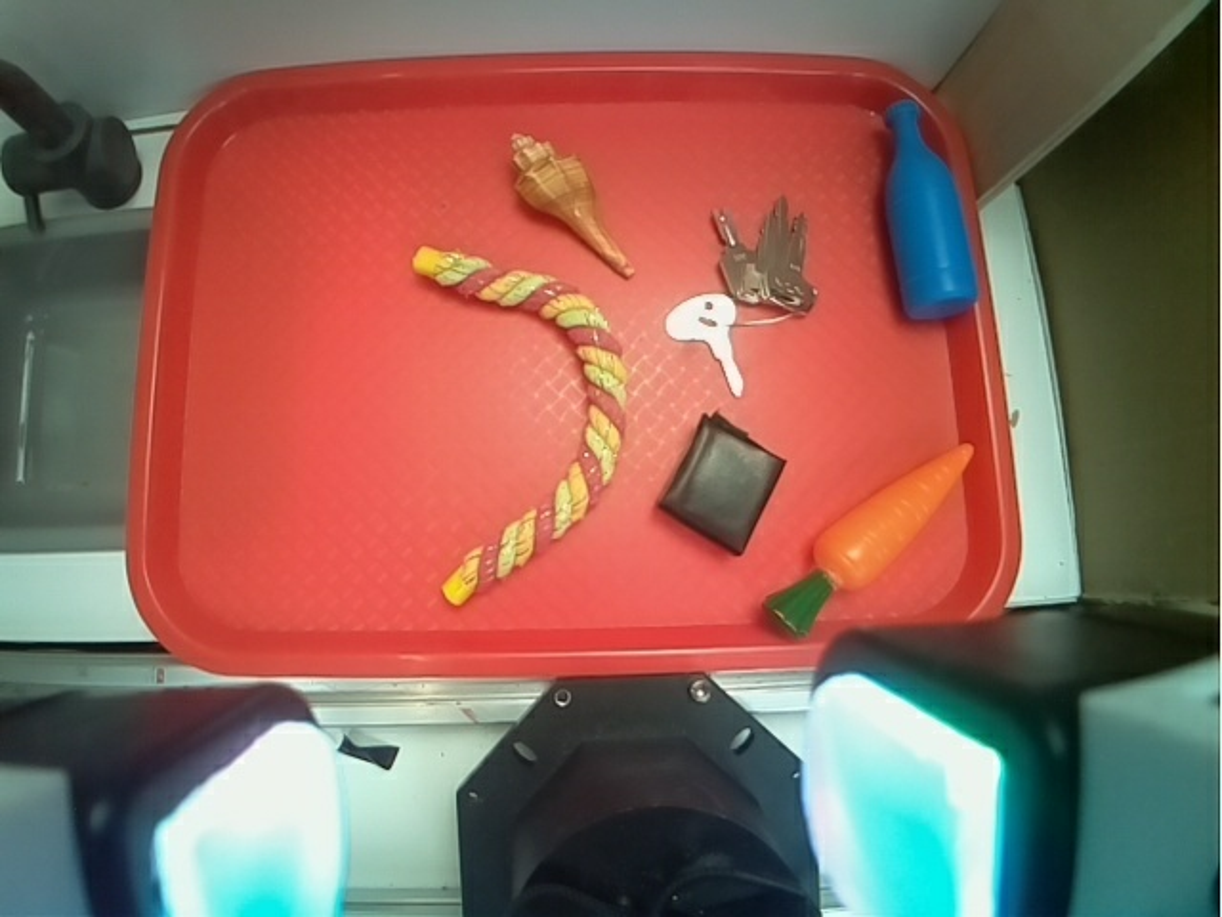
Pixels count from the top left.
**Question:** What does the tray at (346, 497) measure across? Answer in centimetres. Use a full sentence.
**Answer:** Width-wise, the tray at (346, 497) comes in at 39.8cm.

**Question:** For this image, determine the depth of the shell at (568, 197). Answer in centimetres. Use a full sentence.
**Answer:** The z-distance from the camera to the shell at (568, 197) is 29.3cm.

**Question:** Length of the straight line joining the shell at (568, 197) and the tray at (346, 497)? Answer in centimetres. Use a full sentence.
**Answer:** Measured point to point, the shell at (568, 197) and the tray at (346, 497) are 17.3cm apart.

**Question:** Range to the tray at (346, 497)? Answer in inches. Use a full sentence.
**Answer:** The estimated depth of the tray at (346, 497) from the camera is 11.2in.

